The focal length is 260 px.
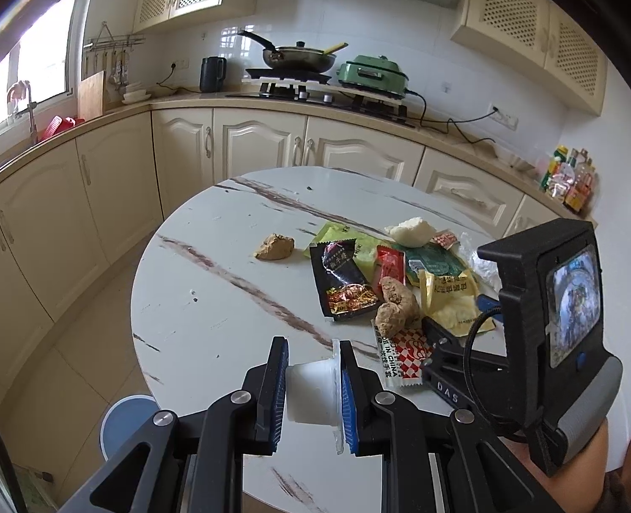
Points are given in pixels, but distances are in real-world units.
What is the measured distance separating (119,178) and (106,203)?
0.14 m

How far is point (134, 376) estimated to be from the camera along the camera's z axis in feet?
2.89

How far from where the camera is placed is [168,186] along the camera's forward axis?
137.0 centimetres

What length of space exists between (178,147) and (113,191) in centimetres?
39.3

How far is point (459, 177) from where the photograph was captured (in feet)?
2.94

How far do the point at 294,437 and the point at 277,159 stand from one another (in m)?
1.06

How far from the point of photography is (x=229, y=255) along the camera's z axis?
0.37 metres

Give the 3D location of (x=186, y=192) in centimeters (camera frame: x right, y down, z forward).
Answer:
(-69.6, -35.7, 135.6)

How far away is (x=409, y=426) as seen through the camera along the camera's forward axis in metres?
0.06

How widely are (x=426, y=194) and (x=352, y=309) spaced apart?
0.46 m

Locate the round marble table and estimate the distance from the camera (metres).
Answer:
(208, 297), 0.304 metres

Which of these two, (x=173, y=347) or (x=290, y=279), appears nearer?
(x=173, y=347)

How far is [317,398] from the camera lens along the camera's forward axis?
10.3 centimetres

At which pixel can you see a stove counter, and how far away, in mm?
[318, 97], 1108 mm

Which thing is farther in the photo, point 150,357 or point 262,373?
point 150,357

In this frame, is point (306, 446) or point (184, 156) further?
point (184, 156)

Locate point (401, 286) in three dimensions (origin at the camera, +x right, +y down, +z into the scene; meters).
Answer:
(0.103, 0.035, 0.316)

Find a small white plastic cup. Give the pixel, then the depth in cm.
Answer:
(311, 390), 10.5 cm

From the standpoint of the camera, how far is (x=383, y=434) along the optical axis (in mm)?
65

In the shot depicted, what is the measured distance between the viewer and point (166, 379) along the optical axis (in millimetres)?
218
